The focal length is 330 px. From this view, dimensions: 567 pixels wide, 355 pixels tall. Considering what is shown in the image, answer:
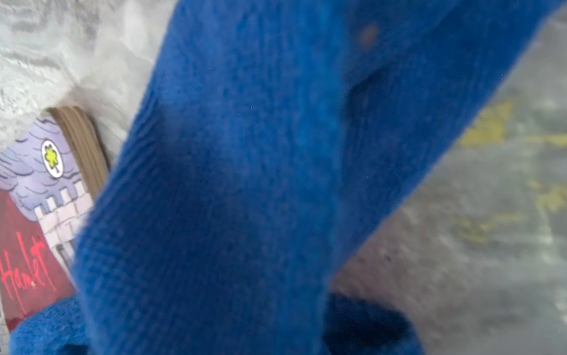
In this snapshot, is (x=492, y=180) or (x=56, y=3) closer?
(x=492, y=180)

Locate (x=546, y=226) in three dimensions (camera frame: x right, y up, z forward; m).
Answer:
(0.053, -0.010, 0.083)

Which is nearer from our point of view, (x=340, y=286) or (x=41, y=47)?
(x=340, y=286)

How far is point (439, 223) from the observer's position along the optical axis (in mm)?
89

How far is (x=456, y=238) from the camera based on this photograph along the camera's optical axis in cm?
8.8

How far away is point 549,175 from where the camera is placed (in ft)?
0.269

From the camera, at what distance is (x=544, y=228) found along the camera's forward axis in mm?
83

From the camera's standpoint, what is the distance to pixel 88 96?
117 mm

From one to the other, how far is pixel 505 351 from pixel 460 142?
1.80 inches

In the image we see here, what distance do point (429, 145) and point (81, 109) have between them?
4.57 inches

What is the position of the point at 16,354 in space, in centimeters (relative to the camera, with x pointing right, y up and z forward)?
(-9.0, -5.6, 9.5)

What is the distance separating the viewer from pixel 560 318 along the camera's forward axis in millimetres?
85

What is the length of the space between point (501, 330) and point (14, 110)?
0.187m

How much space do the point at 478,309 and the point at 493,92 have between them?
4.6 cm

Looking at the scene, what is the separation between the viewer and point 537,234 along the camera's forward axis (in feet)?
0.275

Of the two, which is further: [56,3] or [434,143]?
[56,3]

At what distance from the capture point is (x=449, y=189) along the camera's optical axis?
8.8 centimetres

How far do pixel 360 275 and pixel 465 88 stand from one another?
4.8 cm

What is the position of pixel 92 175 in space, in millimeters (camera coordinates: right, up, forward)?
(-69, 1, 110)

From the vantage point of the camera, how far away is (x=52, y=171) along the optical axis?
109 mm

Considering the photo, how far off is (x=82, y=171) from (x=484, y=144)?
0.117 metres
